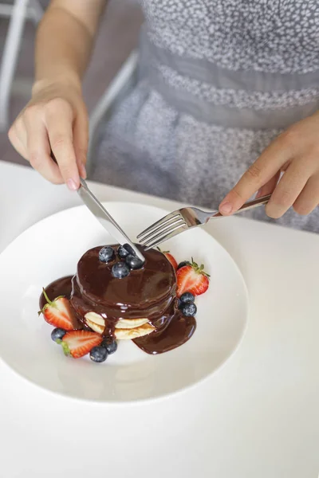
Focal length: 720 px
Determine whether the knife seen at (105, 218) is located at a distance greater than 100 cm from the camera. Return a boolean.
False
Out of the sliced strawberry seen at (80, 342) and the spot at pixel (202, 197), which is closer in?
The sliced strawberry seen at (80, 342).
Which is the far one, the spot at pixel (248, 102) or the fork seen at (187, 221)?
The spot at pixel (248, 102).
